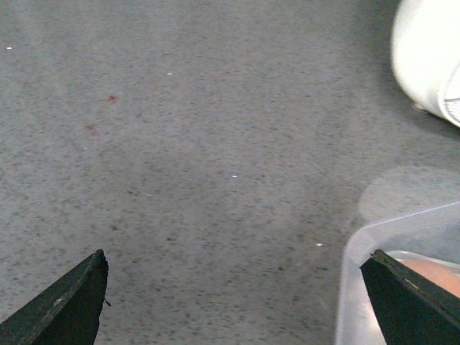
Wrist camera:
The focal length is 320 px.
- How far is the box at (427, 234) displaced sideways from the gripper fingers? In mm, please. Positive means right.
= 149
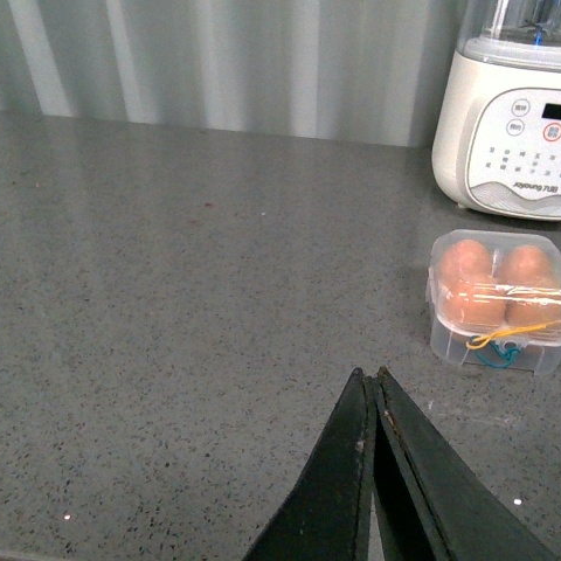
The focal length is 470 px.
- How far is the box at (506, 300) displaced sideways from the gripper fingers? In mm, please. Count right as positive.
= 116
